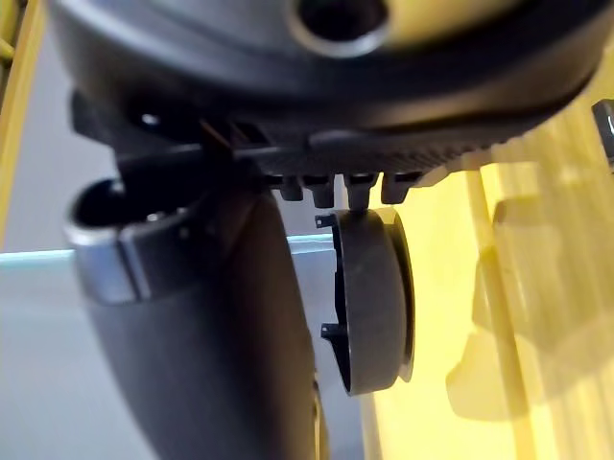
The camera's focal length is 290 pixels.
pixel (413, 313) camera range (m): 0.158
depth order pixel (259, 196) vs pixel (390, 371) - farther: pixel (390, 371)
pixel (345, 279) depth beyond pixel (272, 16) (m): 0.107
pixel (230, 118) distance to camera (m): 0.054
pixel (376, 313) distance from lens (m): 0.152
